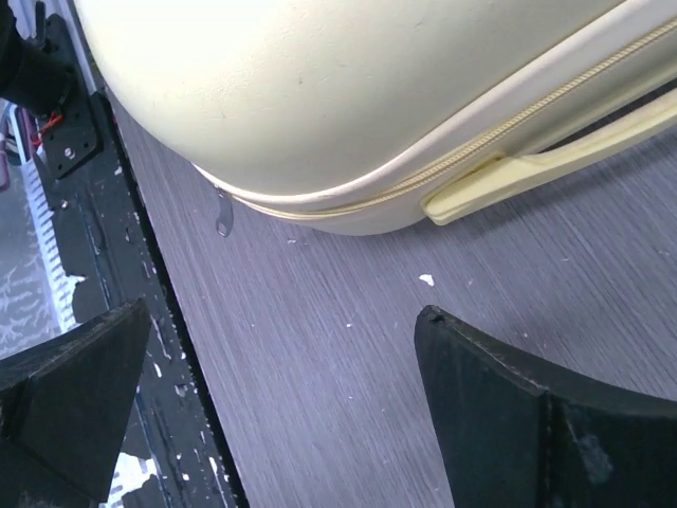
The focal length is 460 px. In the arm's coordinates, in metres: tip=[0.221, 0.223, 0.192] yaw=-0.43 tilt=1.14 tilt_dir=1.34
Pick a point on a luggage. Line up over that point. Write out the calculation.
Luggage: pixel (367, 115)
Going straight down, the gripper lands at: (388, 339)
Gap right in the image ≈ 0.031 m (measured in the arm's xy plane; from this camera angle, the point appears left of the landing spot)
Gap up in the image ≈ 0.066 m
Image right, in the arm's axes = (cos(yaw), sin(yaw)) = (cos(-0.43), sin(-0.43)) = (0.909, -0.417)
Image up, in the arm's axes = (-sin(yaw), cos(yaw)) = (0.417, 0.909)
Move = gap right × image right + gap up × image up = 0.031 × (0.909, -0.417) + 0.066 × (0.417, 0.909) = (0.056, 0.047) m
New position = tip + move = (0.221, 0.223) + (0.056, 0.047) = (0.277, 0.270) m
Length of the move = √(0.056² + 0.047²) = 0.073 m
Already lined up (within 0.02 m)? 0.073 ≥ 0.02, so no
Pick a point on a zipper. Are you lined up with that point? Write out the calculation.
Zipper: pixel (491, 137)
Going straight down, the gripper lands at: (388, 339)
Gap right in the image ≈ 0.071 m
Gap up in the image ≈ 0.073 m
Image right, in the arm's axes = (cos(yaw), sin(yaw)) = (cos(-0.43), sin(-0.43)) = (0.909, -0.417)
Image up, in the arm's axes = (-sin(yaw), cos(yaw)) = (0.417, 0.909)
Move = gap right × image right + gap up × image up = 0.071 × (0.909, -0.417) + 0.073 × (0.417, 0.909) = (0.095, 0.037) m
New position = tip + move = (0.221, 0.223) + (0.095, 0.037) = (0.316, 0.260) m
Length of the move = √(0.095² + 0.037²) = 0.102 m
Lined up (within 0.02 m)? 0.102 ≥ 0.02, so no
